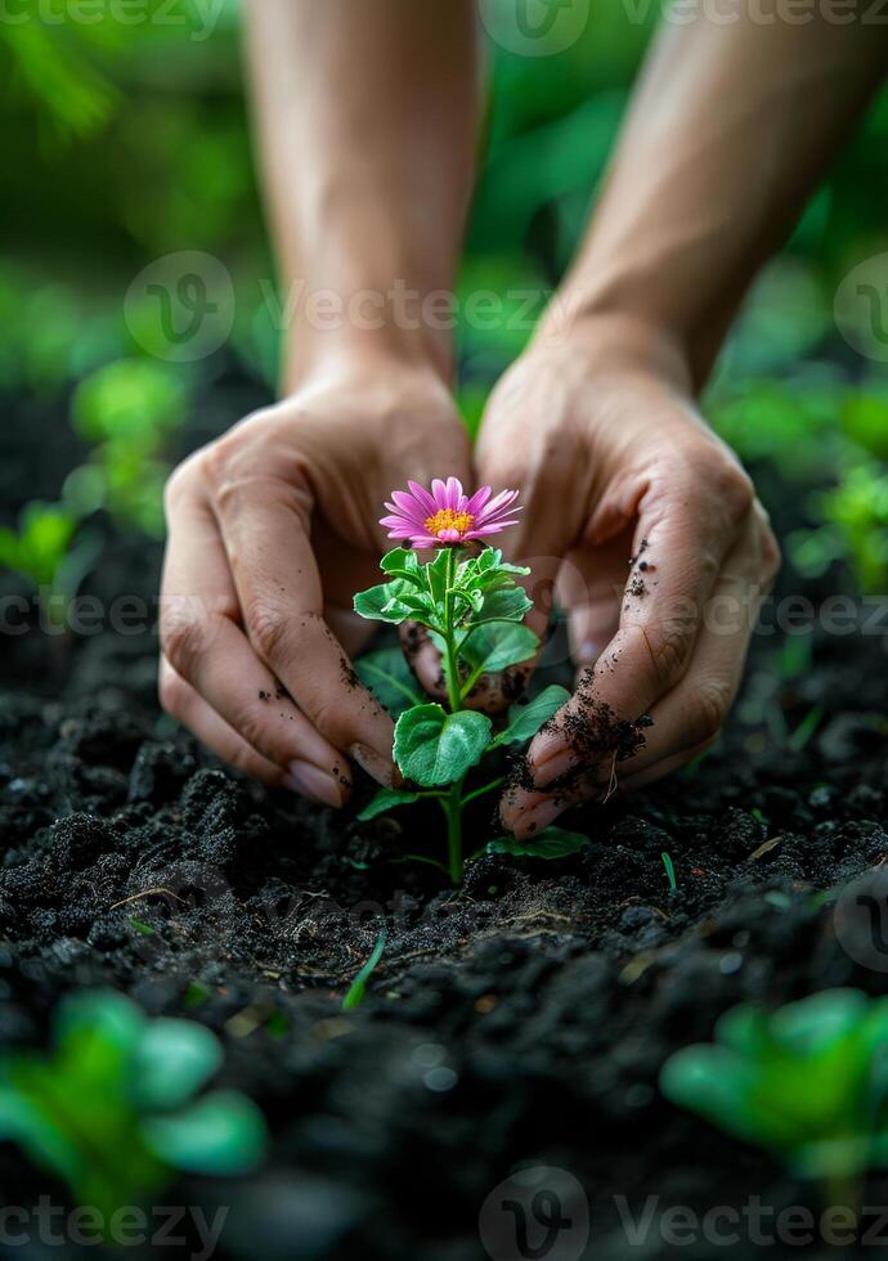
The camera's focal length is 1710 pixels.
How long is it, the plant stem at [454, 707]? Measure in centimeters.
I'd put the plant stem at [454, 707] at 11.5cm.

To grasp the green sprout at [467, 653], what opening width is needed? Measure in centimeters.
roughly 6.2cm

Need depth of the plant stem at [454, 707] from the camera. Measure in centimeters.
About 57.5cm.

